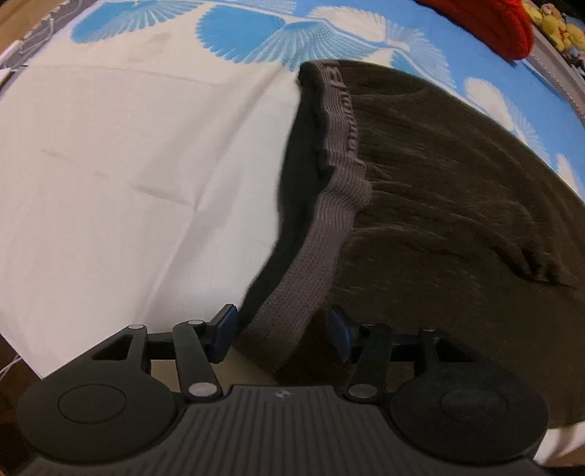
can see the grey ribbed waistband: yes
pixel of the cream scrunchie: cream scrunchie not visible
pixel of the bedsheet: x=128, y=164
